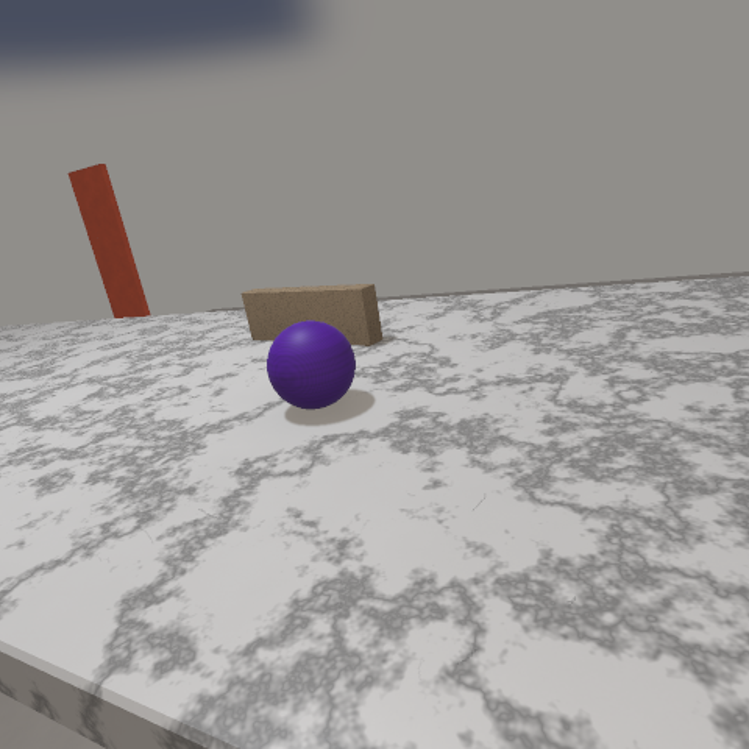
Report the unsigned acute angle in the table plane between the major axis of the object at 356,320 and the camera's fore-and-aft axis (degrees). 50°
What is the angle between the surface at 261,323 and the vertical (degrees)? 0°
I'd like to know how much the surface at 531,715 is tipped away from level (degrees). 0°
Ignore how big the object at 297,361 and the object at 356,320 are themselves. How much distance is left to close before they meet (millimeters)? 102 millimetres
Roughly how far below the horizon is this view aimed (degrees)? 19°
